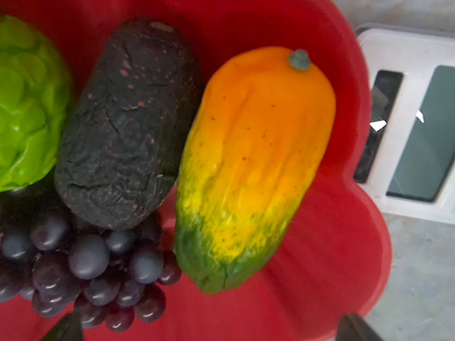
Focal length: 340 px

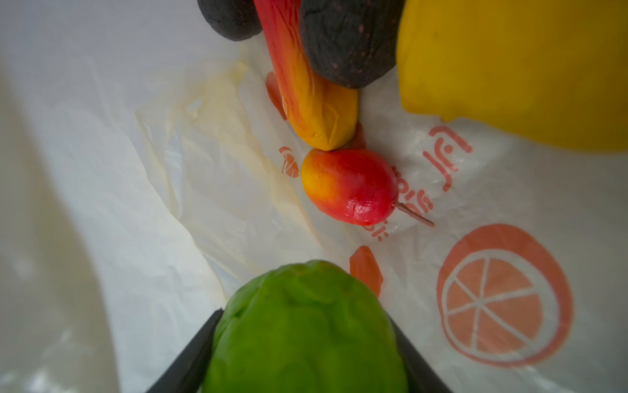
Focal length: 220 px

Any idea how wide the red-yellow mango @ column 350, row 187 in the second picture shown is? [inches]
2.5 inches
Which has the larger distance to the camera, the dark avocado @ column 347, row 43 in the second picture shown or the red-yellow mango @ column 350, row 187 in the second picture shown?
the red-yellow mango
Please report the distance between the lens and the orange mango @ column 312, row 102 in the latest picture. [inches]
5.1 inches
